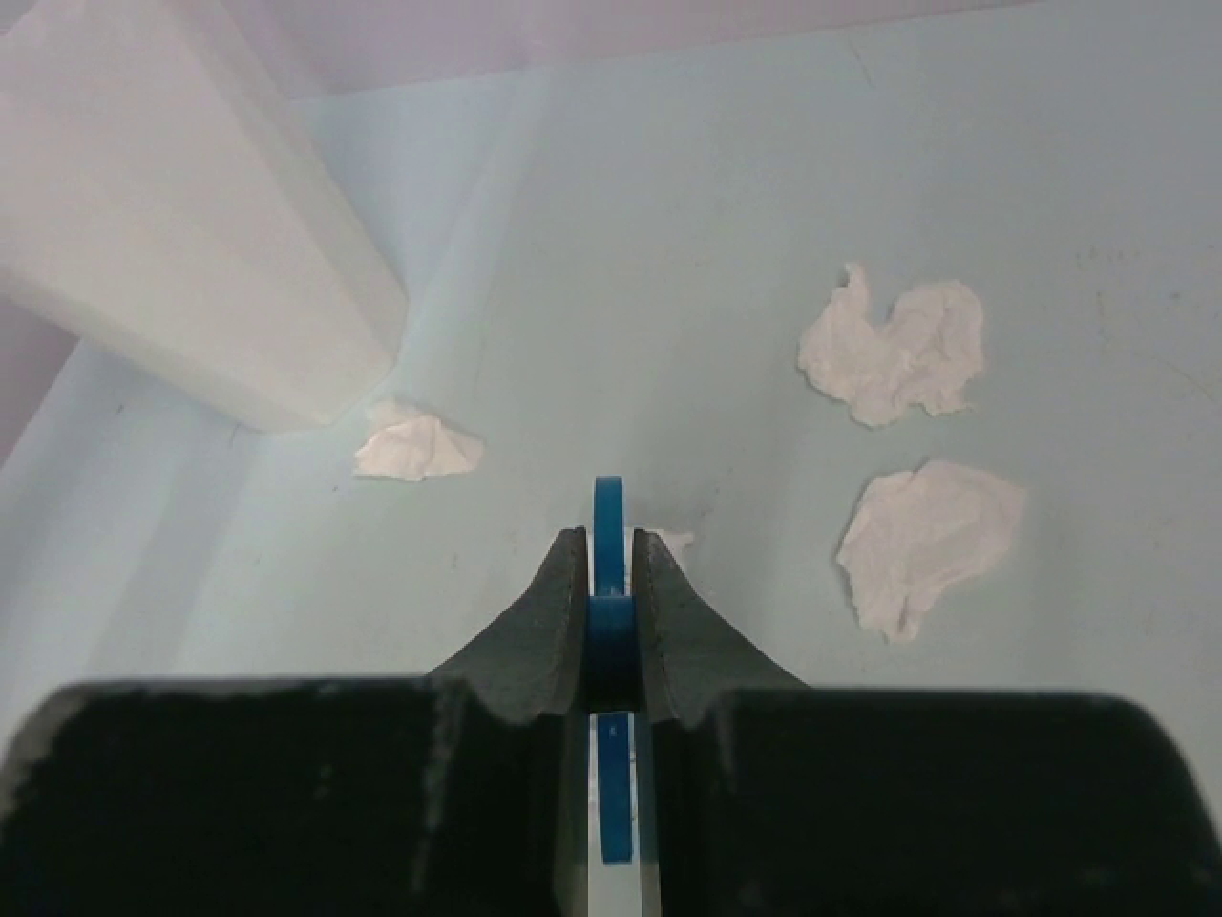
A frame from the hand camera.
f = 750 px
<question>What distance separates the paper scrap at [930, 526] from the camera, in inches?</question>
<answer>Approx. 14.8 inches.</answer>
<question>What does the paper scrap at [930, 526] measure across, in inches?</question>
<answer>Approx. 2.5 inches.</answer>
